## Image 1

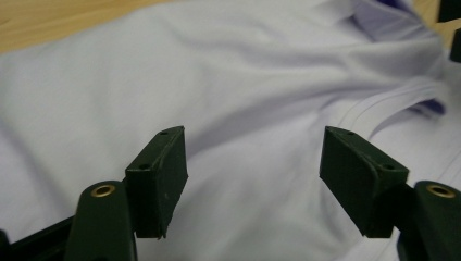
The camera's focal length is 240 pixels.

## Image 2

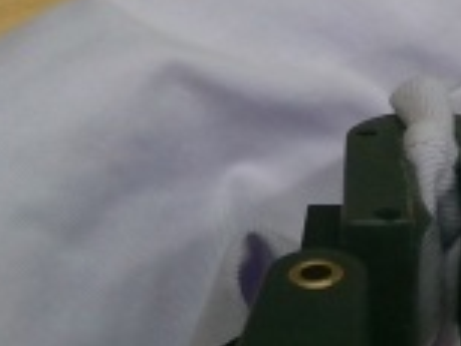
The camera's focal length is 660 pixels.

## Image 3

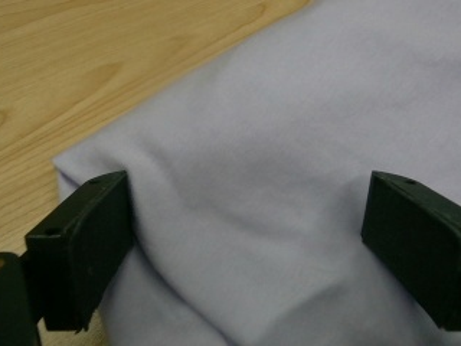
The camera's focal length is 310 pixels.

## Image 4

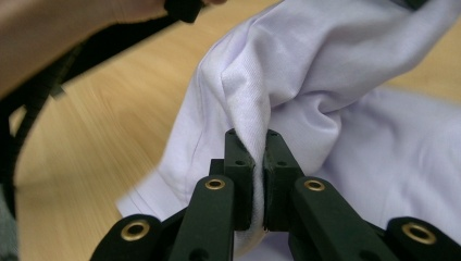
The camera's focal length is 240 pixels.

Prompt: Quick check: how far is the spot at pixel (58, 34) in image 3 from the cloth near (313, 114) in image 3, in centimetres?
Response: 12.7 cm.

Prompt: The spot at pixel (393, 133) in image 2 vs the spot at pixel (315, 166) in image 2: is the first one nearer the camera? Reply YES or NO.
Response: YES.

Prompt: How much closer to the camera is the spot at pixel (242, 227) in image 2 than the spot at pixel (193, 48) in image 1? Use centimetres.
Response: 5.9 cm.

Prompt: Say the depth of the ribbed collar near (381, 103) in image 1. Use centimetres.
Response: 19.4 cm.

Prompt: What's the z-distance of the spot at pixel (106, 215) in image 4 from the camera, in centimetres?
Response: 20.6 cm.

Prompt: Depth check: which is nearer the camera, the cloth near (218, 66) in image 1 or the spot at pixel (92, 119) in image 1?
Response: The spot at pixel (92, 119) in image 1.

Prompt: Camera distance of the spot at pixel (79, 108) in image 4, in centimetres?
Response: 35.9 cm.

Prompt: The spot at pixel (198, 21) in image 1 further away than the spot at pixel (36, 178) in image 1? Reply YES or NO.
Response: YES.

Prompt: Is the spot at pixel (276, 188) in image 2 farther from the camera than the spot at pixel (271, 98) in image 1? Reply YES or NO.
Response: NO.

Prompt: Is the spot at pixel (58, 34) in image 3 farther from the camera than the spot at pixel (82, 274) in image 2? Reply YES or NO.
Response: YES.

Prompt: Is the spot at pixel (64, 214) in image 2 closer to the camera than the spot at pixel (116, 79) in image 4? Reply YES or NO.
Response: YES.

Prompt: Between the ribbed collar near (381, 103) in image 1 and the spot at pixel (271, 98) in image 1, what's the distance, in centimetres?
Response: 9.7 cm.

